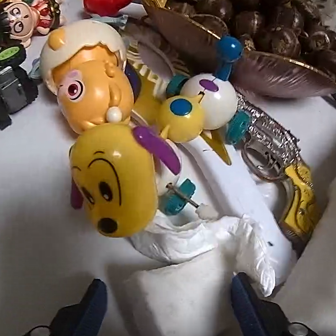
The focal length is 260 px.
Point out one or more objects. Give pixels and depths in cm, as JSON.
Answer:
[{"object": "crumpled tissue", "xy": [173, 243], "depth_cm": 10.7}]

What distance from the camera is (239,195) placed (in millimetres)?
141

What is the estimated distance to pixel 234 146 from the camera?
165 mm

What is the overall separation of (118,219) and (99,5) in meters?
0.279

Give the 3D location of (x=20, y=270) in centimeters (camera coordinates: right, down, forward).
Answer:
(-8.3, 5.3, 11.8)

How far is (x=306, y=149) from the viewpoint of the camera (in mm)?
201

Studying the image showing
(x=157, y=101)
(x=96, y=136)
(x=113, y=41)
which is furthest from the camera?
(x=157, y=101)

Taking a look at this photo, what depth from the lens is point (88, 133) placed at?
3.44 inches

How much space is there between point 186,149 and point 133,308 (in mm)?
101

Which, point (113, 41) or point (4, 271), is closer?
point (4, 271)

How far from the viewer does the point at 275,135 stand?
174 mm

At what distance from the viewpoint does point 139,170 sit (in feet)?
0.287

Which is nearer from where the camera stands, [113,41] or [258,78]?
[113,41]

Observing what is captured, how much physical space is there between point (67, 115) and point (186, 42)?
0.107m

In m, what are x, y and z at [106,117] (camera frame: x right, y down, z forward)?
(-0.034, -0.029, 0.141)

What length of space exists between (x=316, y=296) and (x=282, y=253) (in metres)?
0.042

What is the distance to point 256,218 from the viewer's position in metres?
0.135

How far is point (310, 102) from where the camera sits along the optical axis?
0.243m
